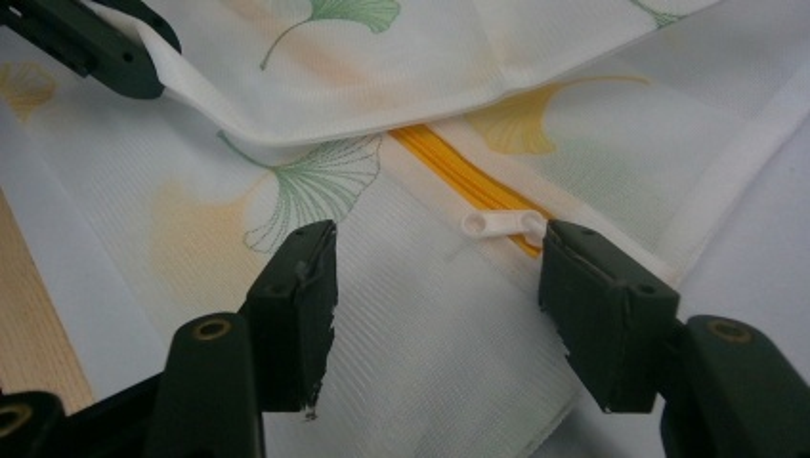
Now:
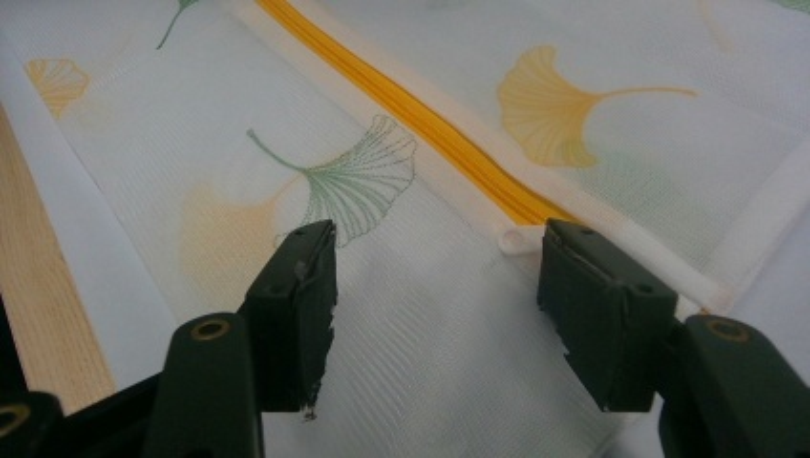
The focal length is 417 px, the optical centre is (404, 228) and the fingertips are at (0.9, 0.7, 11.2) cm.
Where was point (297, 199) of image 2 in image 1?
[266, 196]
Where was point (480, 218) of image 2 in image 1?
[442, 206]
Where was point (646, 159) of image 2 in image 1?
[601, 145]
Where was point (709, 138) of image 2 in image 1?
[659, 124]
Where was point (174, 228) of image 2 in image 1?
[144, 228]
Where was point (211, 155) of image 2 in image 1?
[180, 157]
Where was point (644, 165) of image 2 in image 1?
[599, 150]
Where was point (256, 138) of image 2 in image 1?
[226, 139]
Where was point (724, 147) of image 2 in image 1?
[673, 133]
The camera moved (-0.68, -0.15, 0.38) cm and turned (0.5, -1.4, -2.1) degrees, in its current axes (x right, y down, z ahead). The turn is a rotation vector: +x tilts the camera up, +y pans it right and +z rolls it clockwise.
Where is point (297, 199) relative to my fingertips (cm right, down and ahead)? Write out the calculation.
Same point in image 1: (266, 196)
Lens distortion: small
Corrected for the turn = (266, 196) rotated by (-0.5, 1.4, 2.1) degrees = (278, 195)
Shift in x = 278 − 297 = -19 px
Pixels from centre = 278 − 404 = -126 px
Depth = (focal length × move right − pixels from centre × move ahead) / shift = (417 × (-0.68) − (-126) × 0.38) / (-19) = (-283.56 − (-47.88)) / (-19) = -235.68 / (-19) = 12.4 cm
Right of the camera = (x − centre x) × depth / focal length = (297 − 404) × 12.4 / 417 = -3.2 cm
Down from the camera = (y − centre y) × depth / focal length = (199 − 228) × 12.4 / 417 = -0.9 cm
From the fingertips = (right, down, depth) − fingertips = (-3.2, -0.9, 12.4) − (0.9, 0.7, 11.2) = (-4.1, -1.6, 1.2) cm
Between the fingers? no
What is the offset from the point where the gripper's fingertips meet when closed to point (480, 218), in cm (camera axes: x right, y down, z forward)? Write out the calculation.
Same point in image 1: (442, 206)
Lens distortion: small
Corrected for the turn = (442, 206) rotated by (-0.5, 1.4, 2.1) degrees = (453, 211)
Shift in x = 453 − 480 = -27 px
Pixels from centre = 453 − 404 = 49 px
Depth = (focal length × move right − pixels from centre × move ahead) / shift = (417 × (-0.68) − 49 × 0.38) / (-27) = (-283.56 − 18.62) / (-27) = -302.18 / (-27) = 11.2 cm
Right of the camera = (x − centre x) × depth / focal length = (480 − 404) × 11.2 / 417 = 2.0 cm
Down from the camera = (y − centre y) × depth / focal length = (218 − 228) × 11.2 / 417 = -0.3 cm
From the fingertips = (right, down, depth) − fingertips = (2.0, -0.3, 11.2) − (0.9, 0.7, 11.2) = (1.1, -1.0, 0.0) cm
Between the fingers? yes
